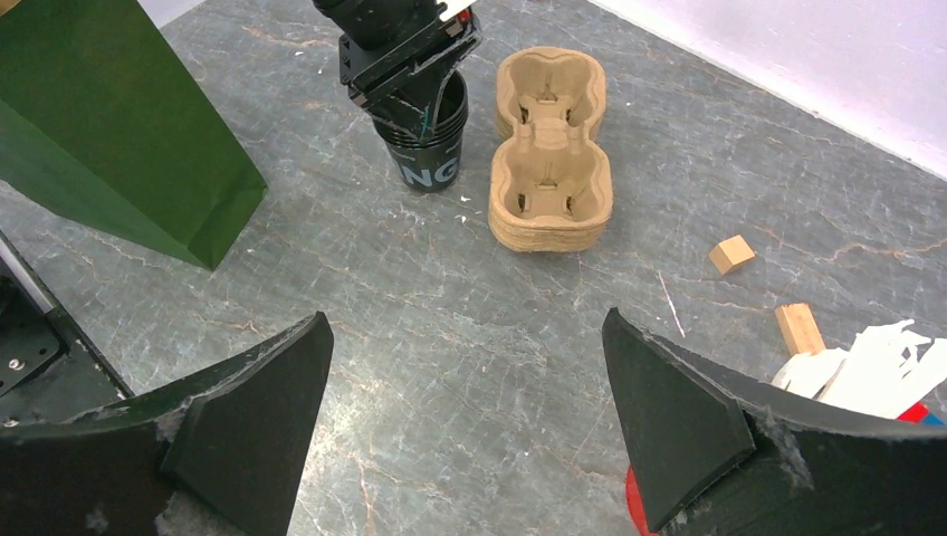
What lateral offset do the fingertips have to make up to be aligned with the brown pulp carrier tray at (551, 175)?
Maybe 3 inches right.

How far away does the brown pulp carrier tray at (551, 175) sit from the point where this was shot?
The brown pulp carrier tray at (551, 175) sits about 18 inches away.

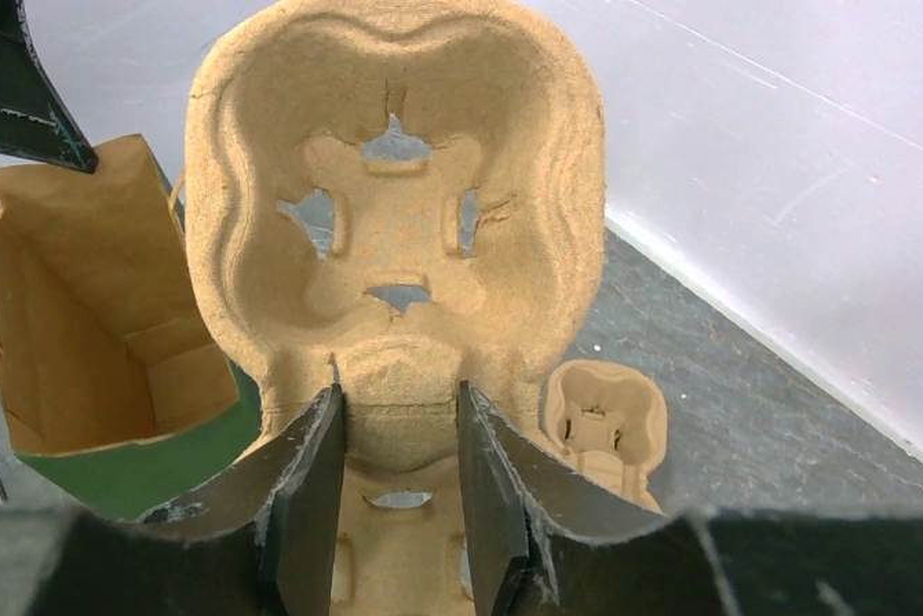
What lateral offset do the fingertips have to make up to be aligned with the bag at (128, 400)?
Maybe 9 inches left.

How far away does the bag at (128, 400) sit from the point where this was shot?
The bag at (128, 400) sits about 19 inches away.

